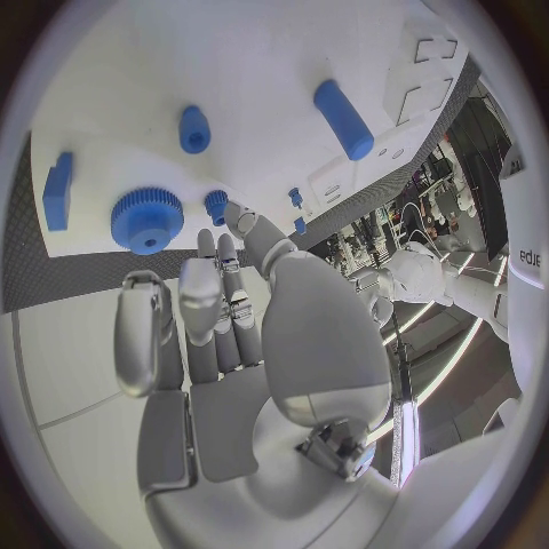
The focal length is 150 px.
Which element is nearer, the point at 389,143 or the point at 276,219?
the point at 389,143

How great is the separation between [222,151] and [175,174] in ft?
0.119

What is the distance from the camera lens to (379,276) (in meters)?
0.309

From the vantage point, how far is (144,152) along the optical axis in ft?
0.200

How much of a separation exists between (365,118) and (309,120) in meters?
0.076

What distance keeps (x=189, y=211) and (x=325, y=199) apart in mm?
201

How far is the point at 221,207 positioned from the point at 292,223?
19.5 cm

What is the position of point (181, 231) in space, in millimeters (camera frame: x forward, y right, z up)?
(153, -98, 39)

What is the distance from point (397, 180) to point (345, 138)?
1.404 feet

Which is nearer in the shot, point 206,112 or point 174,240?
point 206,112

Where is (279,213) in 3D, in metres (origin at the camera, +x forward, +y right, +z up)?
(0.229, 0.016, 0.076)

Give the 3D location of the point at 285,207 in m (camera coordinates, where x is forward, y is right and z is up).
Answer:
(0.219, 0.024, 0.080)

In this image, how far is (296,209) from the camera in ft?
0.800

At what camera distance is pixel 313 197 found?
0.222m

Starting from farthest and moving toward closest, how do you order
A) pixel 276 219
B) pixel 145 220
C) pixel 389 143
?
pixel 276 219 > pixel 389 143 > pixel 145 220

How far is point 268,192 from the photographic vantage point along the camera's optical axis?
0.542ft

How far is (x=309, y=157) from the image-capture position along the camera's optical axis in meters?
0.136

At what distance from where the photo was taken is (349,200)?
0.317 m

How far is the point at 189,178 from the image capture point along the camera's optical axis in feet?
0.325

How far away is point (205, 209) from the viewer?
0.143 metres

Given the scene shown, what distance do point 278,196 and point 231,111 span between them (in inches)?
4.94

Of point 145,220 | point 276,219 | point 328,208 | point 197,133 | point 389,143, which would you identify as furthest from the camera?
point 328,208

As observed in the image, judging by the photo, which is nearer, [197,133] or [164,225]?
[197,133]
